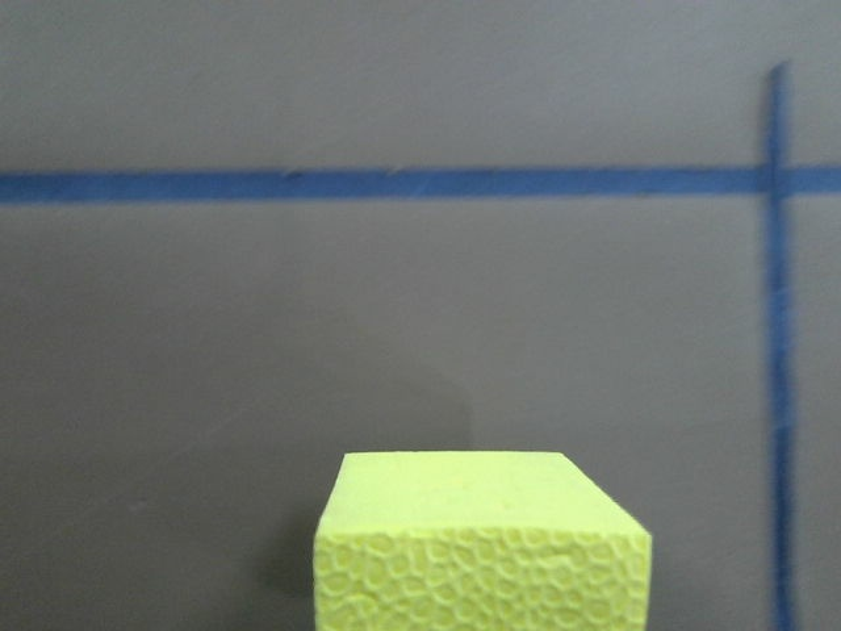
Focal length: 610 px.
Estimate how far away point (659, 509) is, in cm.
20.7
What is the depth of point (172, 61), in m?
0.197
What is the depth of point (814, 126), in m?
0.219
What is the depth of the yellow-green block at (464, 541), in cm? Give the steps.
Real size: about 6.2 cm
Edges: (316, 541), (649, 541)
Size in pixels = 649 - 316 = 333 px
Distance = focal length * real size / size in pixels = 610 * 6.2 / 333 = 11.4 cm
